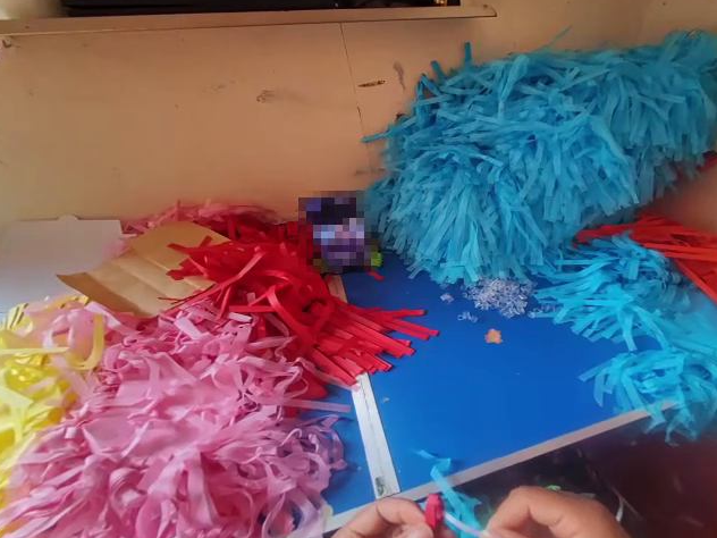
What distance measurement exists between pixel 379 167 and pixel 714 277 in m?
0.576

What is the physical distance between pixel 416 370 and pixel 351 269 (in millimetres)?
230

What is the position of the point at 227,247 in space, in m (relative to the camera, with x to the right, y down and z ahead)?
(-0.183, -0.044, 0.570)

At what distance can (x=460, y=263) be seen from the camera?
0.534 metres

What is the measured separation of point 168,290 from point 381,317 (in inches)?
12.12

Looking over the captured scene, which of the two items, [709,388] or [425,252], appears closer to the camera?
[709,388]

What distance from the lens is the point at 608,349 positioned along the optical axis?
1.304 feet

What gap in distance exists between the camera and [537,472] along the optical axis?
1.177 feet

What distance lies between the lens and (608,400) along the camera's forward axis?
357 mm

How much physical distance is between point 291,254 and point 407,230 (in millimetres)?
183

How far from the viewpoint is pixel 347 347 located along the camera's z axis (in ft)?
1.535

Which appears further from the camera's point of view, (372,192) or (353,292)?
(372,192)

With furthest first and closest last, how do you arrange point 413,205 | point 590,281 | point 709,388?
1. point 413,205
2. point 590,281
3. point 709,388

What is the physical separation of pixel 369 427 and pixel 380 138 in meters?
0.562

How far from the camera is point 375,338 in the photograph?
482 millimetres

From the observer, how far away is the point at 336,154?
63.0 cm

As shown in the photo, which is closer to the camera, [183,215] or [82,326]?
[82,326]

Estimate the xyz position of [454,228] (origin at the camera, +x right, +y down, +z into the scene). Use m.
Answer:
(0.143, -0.081, 0.521)

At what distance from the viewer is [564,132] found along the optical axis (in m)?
0.405

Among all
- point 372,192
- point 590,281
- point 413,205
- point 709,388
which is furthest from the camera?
point 372,192

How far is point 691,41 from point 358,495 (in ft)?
2.593

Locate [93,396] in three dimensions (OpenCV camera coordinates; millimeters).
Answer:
(-264, 172, 453)

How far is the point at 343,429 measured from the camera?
1.337 ft
